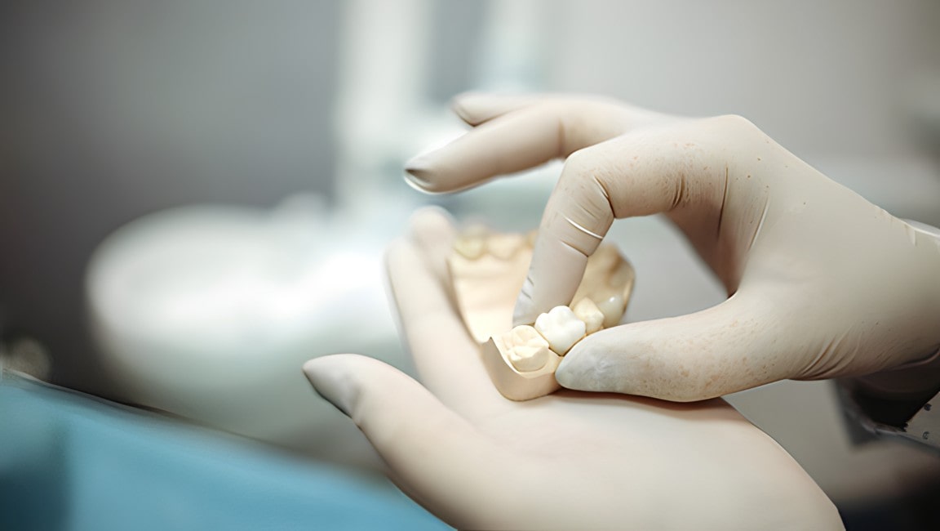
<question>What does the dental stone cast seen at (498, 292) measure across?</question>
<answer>4.8 cm</answer>
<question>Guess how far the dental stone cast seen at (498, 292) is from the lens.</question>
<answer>26.6 cm</answer>
